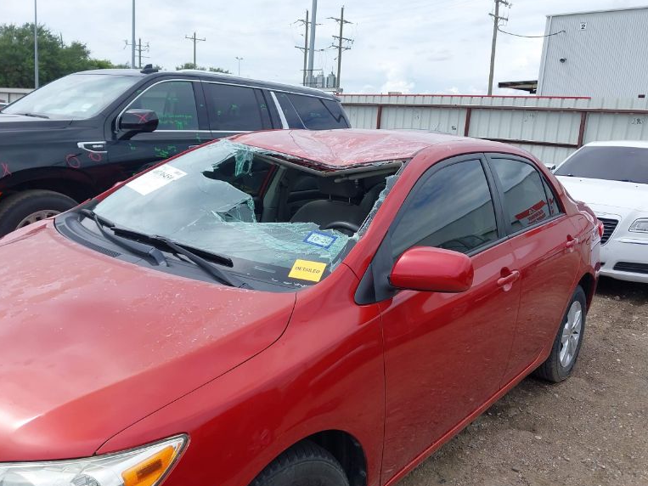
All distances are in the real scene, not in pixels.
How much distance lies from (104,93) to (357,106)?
18.9 metres

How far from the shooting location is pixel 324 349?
1773 millimetres

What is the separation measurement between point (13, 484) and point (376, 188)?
5.71 ft

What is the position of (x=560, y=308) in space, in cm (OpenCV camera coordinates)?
(145, 40, 346)

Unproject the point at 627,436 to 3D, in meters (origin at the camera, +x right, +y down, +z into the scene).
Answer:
(1.76, 1.12, 3.30)

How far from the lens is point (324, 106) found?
6557mm

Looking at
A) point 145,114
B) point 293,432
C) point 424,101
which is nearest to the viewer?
point 293,432

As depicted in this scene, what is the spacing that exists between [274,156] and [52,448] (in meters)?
1.77

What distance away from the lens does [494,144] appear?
317 cm

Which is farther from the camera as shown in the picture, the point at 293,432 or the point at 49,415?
the point at 293,432

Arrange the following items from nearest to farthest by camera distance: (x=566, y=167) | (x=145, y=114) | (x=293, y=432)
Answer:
(x=293, y=432) → (x=145, y=114) → (x=566, y=167)

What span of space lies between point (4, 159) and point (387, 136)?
115 inches

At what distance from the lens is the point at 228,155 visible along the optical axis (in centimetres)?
288

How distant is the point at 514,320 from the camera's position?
2.84 metres

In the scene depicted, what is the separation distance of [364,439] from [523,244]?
1522mm

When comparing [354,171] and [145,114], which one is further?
[145,114]

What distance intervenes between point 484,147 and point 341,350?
1653 millimetres

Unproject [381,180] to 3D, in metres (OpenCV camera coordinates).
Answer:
(0.26, -0.28, 2.48)

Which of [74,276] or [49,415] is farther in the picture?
[74,276]

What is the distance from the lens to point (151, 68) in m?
5.38

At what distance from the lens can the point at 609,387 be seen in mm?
3886

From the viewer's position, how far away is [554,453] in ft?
10.0

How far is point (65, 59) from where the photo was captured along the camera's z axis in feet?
172
